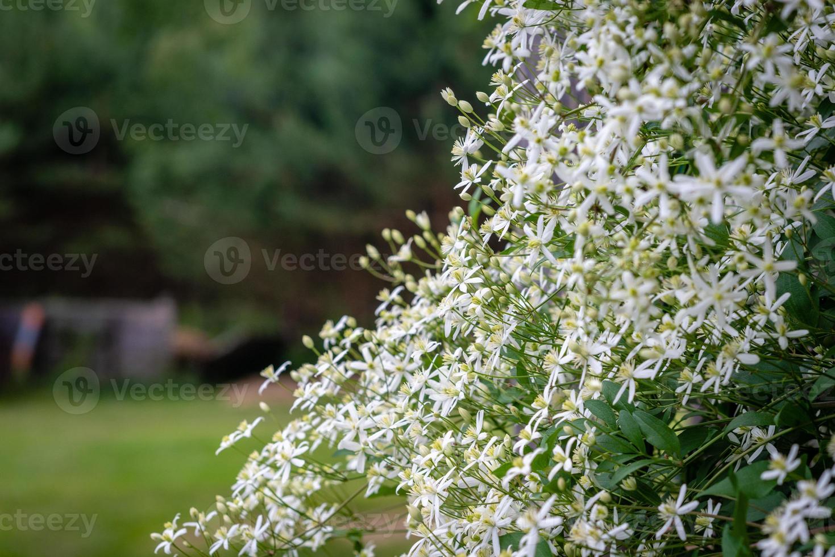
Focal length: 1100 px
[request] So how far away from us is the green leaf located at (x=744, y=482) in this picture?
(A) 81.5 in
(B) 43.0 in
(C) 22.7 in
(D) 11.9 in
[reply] C
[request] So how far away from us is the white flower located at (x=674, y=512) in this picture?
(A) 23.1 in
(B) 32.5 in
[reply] A
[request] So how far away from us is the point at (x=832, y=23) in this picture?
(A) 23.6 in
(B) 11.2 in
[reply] A
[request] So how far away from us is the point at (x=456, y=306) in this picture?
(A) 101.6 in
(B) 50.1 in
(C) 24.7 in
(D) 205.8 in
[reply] C
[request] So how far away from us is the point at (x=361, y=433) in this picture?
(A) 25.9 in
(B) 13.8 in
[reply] A
